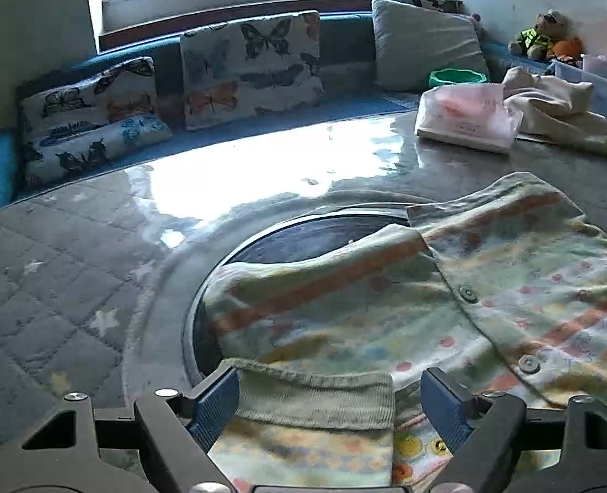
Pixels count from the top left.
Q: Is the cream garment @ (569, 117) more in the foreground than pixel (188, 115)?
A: Yes
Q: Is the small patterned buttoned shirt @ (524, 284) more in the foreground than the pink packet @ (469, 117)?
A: Yes
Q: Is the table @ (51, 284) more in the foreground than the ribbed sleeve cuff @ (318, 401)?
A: No
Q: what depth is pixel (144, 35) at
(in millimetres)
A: About 1837 mm
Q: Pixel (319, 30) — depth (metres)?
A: About 1.764 m
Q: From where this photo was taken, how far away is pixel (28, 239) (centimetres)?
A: About 38.6 cm
